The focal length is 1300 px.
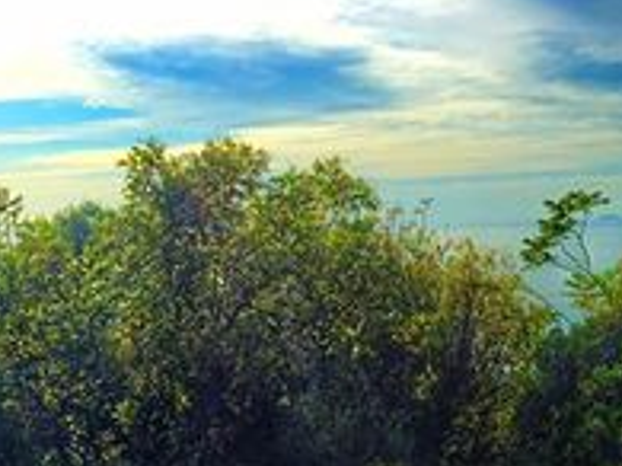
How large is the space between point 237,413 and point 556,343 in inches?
234

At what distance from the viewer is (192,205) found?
52.5 ft

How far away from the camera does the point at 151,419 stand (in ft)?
51.2

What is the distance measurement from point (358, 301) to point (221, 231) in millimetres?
1922

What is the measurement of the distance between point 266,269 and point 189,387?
1680 mm

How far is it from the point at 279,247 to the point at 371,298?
139 cm

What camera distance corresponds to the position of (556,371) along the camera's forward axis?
19284 mm

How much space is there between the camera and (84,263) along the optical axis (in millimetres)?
16224

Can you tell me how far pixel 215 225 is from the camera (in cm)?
1603

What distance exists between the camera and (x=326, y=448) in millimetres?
15728

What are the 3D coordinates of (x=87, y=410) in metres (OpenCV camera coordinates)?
(-2.62, 2.07, 15.59)

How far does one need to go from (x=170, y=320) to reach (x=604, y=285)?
918 centimetres

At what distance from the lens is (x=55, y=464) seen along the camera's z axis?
15.3 meters

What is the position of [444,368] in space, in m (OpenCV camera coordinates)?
(1.76, 1.74, 16.97)

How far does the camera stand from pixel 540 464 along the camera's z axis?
17.8 meters

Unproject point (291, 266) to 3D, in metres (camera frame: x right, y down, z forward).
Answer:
(-0.22, 0.39, 15.99)

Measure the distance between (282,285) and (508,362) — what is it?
143 inches

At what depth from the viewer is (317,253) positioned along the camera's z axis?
633 inches
